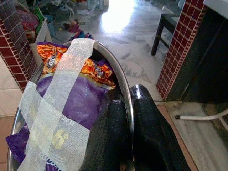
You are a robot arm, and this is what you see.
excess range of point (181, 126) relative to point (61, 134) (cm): 80.4
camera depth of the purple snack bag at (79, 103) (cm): 10.6
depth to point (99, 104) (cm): 10.4
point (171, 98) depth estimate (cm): 103.2
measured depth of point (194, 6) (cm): 68.1
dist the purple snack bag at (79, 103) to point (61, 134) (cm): 2.7
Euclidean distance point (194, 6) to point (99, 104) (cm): 79.2
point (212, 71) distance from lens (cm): 86.9
